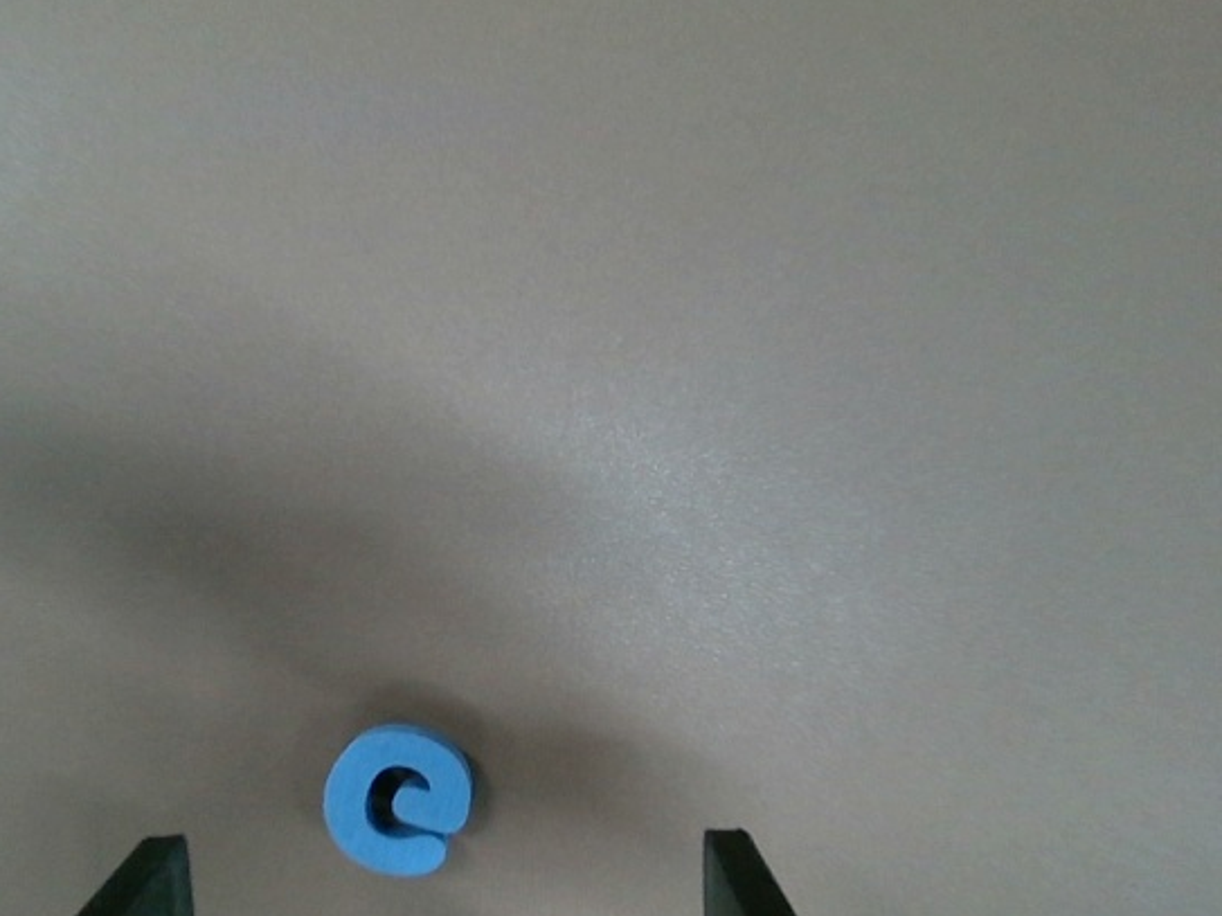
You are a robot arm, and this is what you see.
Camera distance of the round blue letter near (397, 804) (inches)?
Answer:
7.5 in
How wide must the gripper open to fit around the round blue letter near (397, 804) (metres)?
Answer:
0.032 m
